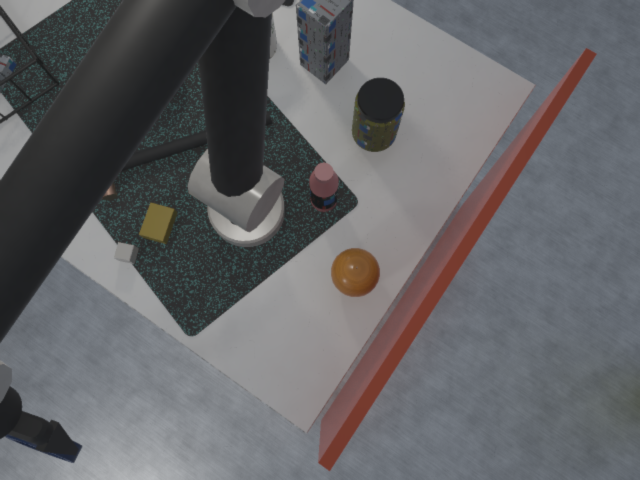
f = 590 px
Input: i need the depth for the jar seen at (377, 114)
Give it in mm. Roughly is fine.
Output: It's roughly 955 millimetres from the lens.
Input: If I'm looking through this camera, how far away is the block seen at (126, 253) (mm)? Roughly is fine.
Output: 1010 millimetres or so.
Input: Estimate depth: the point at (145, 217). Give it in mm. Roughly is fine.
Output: The point at (145, 217) sits about 1028 millimetres away.
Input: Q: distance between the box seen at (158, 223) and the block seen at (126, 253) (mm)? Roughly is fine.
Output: Close to 74 millimetres.
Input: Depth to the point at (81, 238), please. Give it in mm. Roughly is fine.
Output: 1049 millimetres from the camera.
